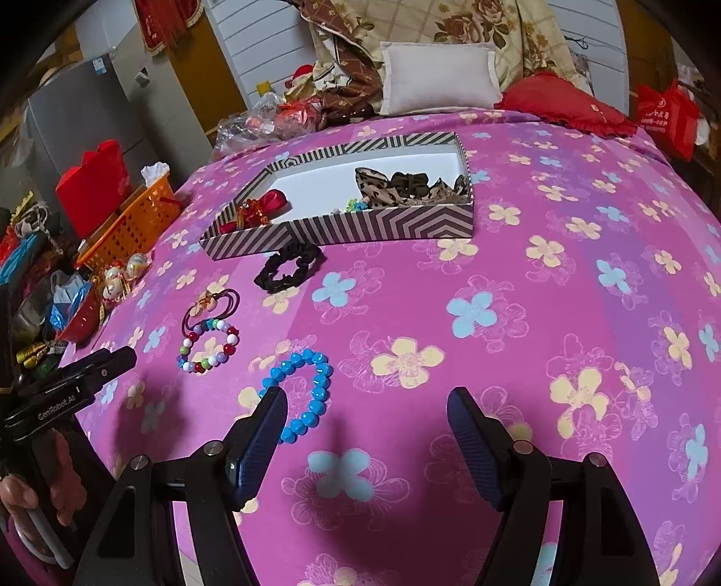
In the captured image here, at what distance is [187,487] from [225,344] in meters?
0.186

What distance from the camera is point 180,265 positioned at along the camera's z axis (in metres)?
0.374

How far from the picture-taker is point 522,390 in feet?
0.475

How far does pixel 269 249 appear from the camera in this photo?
0.300 meters

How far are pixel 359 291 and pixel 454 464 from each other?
15.1cm

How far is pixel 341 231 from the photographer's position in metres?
0.258

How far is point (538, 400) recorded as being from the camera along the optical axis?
138 mm

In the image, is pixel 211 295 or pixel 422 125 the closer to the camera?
pixel 211 295

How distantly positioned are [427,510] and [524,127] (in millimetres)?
663

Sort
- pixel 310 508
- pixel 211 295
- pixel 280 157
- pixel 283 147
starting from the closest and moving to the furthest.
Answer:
pixel 310 508, pixel 211 295, pixel 280 157, pixel 283 147

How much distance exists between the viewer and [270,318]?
0.237 meters

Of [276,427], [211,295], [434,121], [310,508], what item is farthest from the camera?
[434,121]

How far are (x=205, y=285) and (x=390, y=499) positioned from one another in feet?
1.023

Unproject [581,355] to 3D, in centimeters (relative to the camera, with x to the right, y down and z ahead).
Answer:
(14.6, 2.4, 14.3)

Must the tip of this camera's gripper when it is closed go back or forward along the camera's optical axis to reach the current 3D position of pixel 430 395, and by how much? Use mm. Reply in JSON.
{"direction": "forward", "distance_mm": 32}

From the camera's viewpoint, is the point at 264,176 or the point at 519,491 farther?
the point at 264,176

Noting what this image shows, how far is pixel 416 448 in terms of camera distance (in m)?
0.144

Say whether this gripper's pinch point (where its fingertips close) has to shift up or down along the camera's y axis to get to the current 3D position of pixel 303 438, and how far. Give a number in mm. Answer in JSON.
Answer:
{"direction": "down", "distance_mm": 39}

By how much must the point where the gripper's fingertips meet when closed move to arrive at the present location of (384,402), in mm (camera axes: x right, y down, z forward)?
(12, 14, 37)

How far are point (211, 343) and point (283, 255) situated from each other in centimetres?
11.6

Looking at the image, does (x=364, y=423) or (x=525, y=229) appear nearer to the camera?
(x=364, y=423)

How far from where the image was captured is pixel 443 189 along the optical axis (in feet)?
0.849

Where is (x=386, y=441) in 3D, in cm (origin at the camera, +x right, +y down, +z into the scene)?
(1.4, 7.0, 15.1)

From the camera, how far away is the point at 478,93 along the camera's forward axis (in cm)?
59.4

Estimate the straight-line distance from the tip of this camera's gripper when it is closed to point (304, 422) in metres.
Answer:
0.059

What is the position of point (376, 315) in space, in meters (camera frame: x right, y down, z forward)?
(0.010, -0.003, 0.209)

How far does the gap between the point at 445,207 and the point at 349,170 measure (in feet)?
0.787
